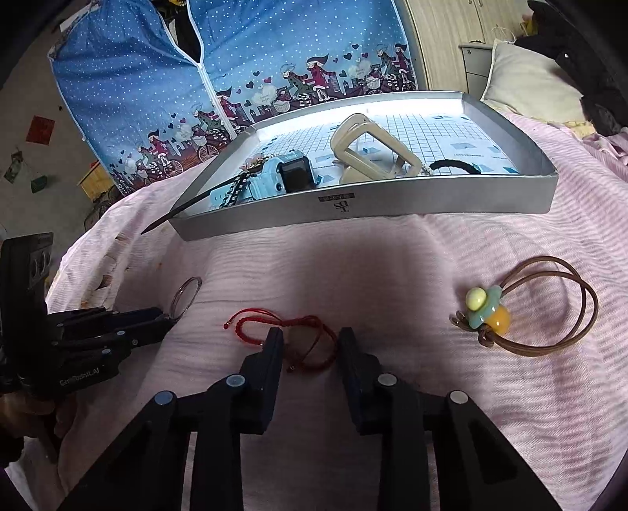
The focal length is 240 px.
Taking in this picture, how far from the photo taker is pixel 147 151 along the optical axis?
2.691ft

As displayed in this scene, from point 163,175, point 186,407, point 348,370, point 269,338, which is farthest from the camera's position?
point 163,175

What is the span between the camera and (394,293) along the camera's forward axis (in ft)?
0.40

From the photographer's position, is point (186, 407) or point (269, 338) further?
point (269, 338)

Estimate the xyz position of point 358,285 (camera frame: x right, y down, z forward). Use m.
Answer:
(0.027, 0.007, 0.133)

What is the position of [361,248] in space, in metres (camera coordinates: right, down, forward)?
(0.032, -0.016, 0.148)

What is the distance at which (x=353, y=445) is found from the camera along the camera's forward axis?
8.1 centimetres

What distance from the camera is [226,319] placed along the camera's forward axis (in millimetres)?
148

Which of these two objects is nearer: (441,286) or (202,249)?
(441,286)

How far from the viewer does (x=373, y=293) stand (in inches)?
4.98

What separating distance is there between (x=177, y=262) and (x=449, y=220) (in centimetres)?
23.9

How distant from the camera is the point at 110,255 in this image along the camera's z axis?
264 millimetres

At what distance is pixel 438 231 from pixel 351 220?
0.06 metres

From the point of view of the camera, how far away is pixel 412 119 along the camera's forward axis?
25.2 centimetres

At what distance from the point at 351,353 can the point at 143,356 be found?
0.16m

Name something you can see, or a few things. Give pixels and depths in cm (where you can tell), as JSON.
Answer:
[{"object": "red cord bracelet", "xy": [254, 318]}, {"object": "black hair band", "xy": [459, 165]}, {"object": "silver tray", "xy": [353, 204], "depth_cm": 15.4}, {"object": "bead flower", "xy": [485, 311], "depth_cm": 9.3}, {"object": "blue watch", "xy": [283, 179], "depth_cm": 16.4}]

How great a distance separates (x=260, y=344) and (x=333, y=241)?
8.1 cm

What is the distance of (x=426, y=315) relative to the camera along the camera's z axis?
0.358ft
